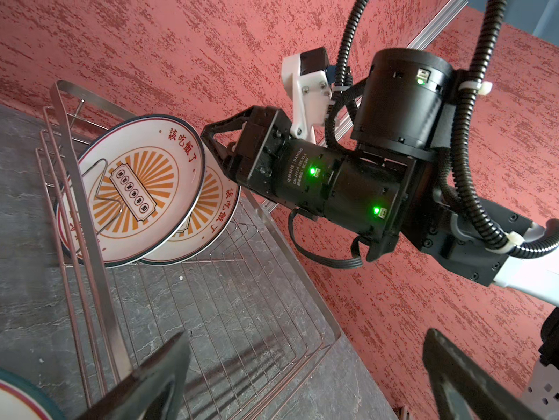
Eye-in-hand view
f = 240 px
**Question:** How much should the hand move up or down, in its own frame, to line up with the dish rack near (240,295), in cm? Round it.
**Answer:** down: 24

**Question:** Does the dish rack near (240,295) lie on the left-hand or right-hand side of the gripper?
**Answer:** left

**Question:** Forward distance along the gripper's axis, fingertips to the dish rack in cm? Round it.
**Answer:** 26

